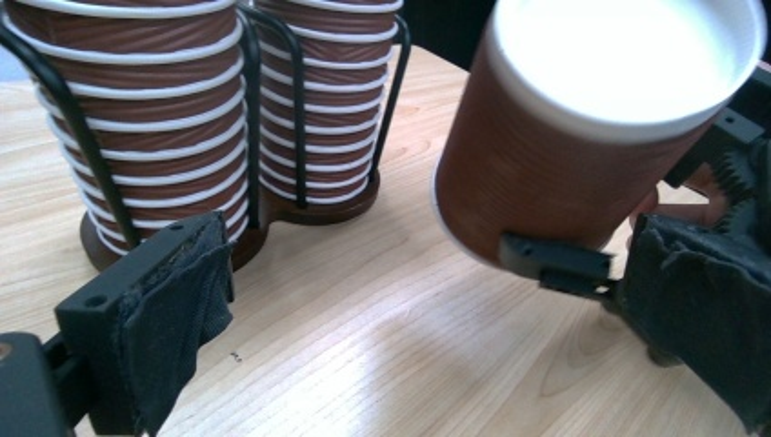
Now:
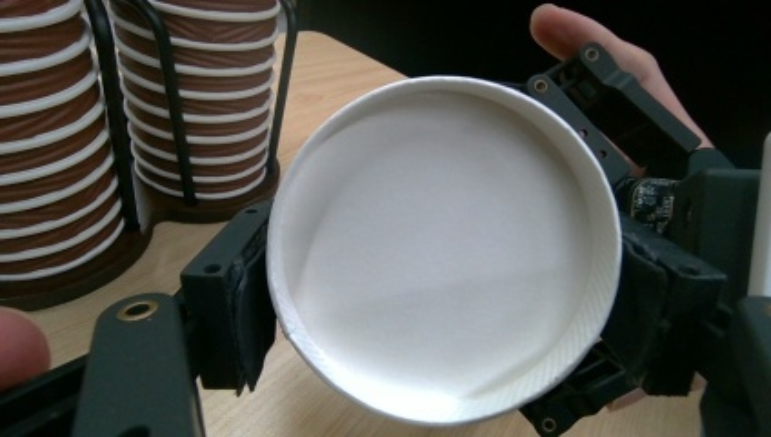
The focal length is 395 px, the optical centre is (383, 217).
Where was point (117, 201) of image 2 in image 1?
[245, 201]
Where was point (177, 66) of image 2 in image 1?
[306, 83]
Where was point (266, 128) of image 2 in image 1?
[372, 140]
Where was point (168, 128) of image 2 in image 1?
[291, 137]
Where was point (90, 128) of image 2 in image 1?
[233, 138]
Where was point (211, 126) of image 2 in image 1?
[327, 137]
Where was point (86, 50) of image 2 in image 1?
[239, 71]
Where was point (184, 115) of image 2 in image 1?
[306, 126]
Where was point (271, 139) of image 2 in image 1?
[376, 150]
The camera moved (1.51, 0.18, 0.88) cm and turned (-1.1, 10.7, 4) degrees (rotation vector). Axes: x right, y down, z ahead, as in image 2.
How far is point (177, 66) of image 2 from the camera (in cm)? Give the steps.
Same point in image 1: (306, 83)
Lens distortion: small
With the camera's turn undone = (306, 83) rotated by (1.1, -10.7, -4) degrees = (214, 75)
Disparity in x = 214 - 177 = 37 px
Pixels from centre = 214 - 383 = -169 px
Depth = (focal length × move right - pixels from centre × move ahead) / disparity = (395 × 1.51 - (-169) × 0.88) / 37 = (596.45 - (-148.72)) / 37 = 745.17 / 37 = 20.1 cm
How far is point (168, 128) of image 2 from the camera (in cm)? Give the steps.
Same point in image 1: (291, 137)
Lens distortion: small
With the camera's turn undone = (291, 137) rotated by (1.1, -10.7, -4) degrees = (202, 133)
Disparity in x = 202 - 168 = 34 px
Pixels from centre = 202 - 383 = -181 px
Depth = (focal length × move right - pixels from centre × move ahead) / disparity = (395 × 1.51 - (-181) × 0.88) / 34 = (596.45 - (-159.28)) / 34 = 755.73 / 34 = 22.2 cm
